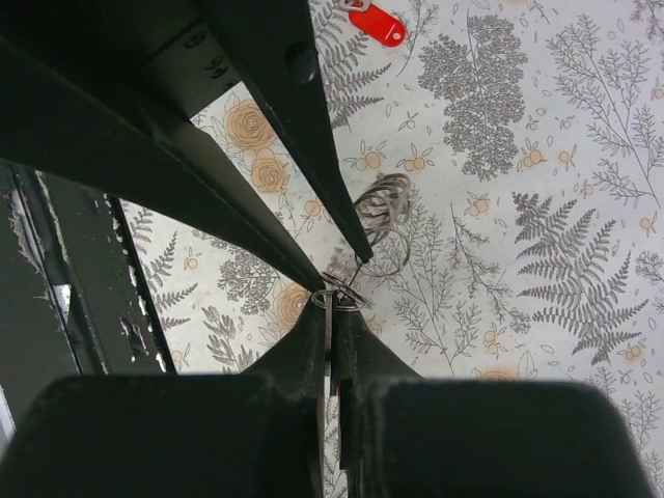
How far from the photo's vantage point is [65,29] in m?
0.074

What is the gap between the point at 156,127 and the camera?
0.277 ft

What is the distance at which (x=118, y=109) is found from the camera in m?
0.076

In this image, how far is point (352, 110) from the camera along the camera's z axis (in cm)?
31.7

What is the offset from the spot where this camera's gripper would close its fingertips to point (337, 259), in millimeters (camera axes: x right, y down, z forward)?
(2, -14, 169)

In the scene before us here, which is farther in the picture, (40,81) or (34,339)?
(34,339)

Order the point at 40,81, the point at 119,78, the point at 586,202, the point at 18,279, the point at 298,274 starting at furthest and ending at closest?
1. the point at 586,202
2. the point at 18,279
3. the point at 298,274
4. the point at 119,78
5. the point at 40,81

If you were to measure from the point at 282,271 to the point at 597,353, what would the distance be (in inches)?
12.39

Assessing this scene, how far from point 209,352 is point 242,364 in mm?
27

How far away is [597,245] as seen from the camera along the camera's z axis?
1.079 feet

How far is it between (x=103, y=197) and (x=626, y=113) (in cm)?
42.2

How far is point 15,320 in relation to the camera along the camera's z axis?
0.302 metres

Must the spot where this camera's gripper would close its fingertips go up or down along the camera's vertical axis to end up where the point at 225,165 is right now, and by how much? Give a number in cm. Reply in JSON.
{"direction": "up", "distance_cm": 4.6}

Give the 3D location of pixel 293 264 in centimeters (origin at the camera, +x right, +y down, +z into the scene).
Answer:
(-1.4, 0.3, 13.1)

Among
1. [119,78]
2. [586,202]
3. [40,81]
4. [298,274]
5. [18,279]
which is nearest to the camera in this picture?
[40,81]

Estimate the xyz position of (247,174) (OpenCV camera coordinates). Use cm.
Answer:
(-6.8, -6.1, 31.4)

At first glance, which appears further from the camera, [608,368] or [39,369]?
[608,368]

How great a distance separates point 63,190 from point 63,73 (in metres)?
0.293

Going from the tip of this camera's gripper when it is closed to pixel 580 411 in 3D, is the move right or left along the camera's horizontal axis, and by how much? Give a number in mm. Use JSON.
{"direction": "right", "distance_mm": 20}

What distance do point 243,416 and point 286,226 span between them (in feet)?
0.943

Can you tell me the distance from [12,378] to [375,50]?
1.226 feet

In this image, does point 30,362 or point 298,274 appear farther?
point 30,362

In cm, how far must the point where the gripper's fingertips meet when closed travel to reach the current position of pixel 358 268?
17.7

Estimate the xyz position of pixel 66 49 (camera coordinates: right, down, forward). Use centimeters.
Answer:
(-5.2, -3.9, 7.7)

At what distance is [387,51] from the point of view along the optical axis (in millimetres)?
318

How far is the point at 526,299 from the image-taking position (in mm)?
327

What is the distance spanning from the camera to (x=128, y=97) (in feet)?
0.260
